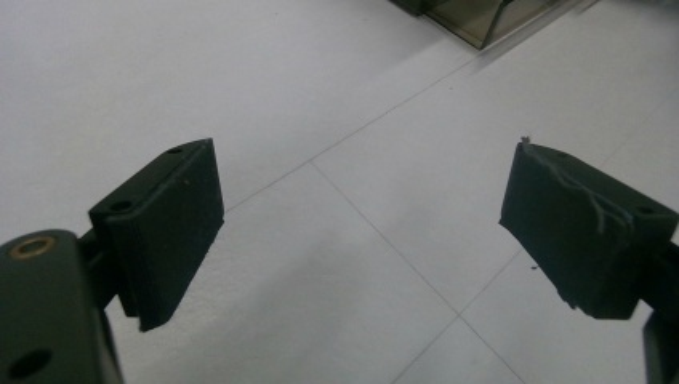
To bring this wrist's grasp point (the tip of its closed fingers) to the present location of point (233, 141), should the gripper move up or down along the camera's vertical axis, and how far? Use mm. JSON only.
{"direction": "up", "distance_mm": 21}

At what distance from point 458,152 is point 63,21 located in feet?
0.838

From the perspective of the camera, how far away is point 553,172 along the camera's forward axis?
7.9 centimetres

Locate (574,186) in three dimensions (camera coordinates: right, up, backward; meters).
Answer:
(0.050, 0.001, -0.073)

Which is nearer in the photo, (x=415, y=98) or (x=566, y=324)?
(x=566, y=324)

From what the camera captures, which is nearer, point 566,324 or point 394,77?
point 566,324

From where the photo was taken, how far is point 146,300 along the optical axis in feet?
0.231

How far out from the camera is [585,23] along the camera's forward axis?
0.236 metres

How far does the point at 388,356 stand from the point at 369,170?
82 mm

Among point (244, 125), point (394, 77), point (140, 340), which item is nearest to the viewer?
point (140, 340)

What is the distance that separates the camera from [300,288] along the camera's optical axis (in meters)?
0.135

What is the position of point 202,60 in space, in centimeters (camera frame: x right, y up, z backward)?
(-8.1, 7.8, -20.5)

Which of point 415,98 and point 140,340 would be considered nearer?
point 140,340

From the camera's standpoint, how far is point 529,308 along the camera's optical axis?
0.446 feet

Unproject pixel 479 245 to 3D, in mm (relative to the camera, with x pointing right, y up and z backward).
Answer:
(60, -23, -149)

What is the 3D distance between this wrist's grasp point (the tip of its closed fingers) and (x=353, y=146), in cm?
6.9

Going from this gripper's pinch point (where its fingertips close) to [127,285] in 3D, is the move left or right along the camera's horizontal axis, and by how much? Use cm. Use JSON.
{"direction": "left", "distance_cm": 4.8}

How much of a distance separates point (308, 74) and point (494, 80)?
0.109 metres

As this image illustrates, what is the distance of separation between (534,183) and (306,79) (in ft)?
0.480

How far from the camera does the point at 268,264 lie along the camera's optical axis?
14.1 cm

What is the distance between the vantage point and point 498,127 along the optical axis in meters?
0.184

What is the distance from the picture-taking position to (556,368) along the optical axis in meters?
0.125

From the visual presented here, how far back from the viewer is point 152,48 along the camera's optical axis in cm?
20.8

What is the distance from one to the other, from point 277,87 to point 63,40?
0.138 meters

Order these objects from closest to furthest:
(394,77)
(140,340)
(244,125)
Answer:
1. (140,340)
2. (244,125)
3. (394,77)

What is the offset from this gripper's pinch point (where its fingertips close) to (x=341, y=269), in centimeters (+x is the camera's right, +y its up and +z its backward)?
(-0.4, -3.6, -3.3)

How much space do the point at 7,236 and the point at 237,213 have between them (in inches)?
3.68
